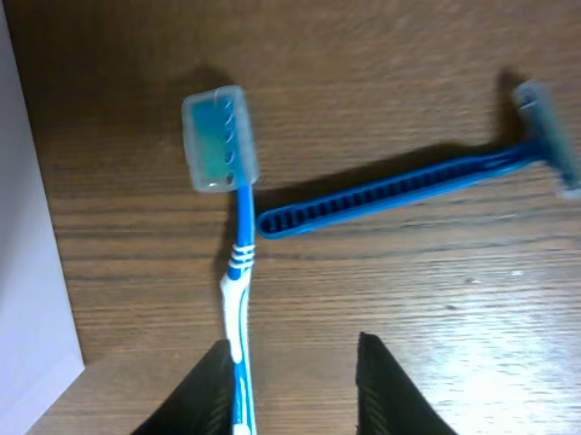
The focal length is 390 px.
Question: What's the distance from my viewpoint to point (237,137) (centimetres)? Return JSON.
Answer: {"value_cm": 14.8}

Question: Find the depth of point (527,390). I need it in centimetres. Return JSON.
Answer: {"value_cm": 17.5}

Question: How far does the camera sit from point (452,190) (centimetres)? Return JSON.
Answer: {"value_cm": 15.2}

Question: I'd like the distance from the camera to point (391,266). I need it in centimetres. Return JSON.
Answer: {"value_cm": 16.5}

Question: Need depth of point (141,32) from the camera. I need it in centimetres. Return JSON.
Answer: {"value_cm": 14.8}

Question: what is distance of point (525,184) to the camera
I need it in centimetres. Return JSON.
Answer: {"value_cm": 15.7}

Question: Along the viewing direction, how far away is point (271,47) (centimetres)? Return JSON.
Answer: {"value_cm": 14.9}

